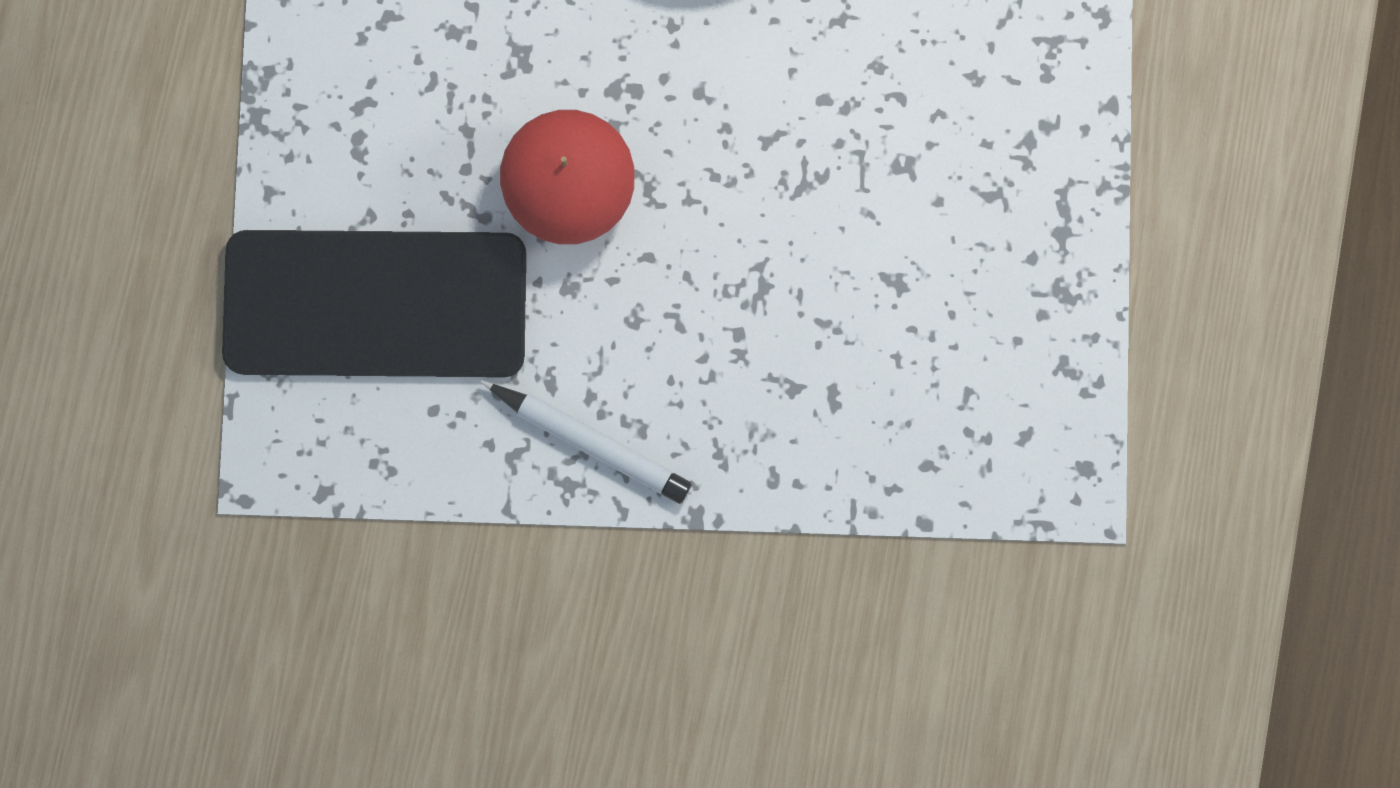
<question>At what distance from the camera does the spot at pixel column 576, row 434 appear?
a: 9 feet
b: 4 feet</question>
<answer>b</answer>
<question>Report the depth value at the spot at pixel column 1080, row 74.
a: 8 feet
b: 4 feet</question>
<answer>b</answer>
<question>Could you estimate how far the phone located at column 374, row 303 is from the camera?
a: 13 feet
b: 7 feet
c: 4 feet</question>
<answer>c</answer>
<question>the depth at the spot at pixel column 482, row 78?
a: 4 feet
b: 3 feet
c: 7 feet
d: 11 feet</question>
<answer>a</answer>
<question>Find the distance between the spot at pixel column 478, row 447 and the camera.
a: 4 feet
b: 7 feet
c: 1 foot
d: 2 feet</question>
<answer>a</answer>
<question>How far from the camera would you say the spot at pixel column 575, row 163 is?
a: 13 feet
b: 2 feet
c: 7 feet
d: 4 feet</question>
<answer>d</answer>
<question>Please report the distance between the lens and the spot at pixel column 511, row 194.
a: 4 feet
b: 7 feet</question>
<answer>a</answer>
